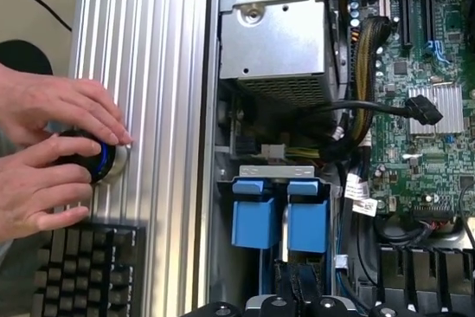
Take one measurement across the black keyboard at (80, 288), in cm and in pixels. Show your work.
Actual size ~ 12.1 cm
Opposite edges: (36, 285), (141, 293)
Size in the image = sqrt((141 - 36)**2 + (293 - 285)**2) = 105 px
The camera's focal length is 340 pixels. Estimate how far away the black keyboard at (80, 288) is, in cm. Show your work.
Depth = focal length * actual size / size in the image = 340 * 12.1 / 105 = 39.2 cm
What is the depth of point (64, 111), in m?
0.342
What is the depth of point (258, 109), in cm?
24.4
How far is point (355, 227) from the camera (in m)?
0.271
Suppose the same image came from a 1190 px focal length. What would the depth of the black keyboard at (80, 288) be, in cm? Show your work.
Depth = focal length * actual size / size in the image = 1190 * 12.1 / 105 = 137.1 cm
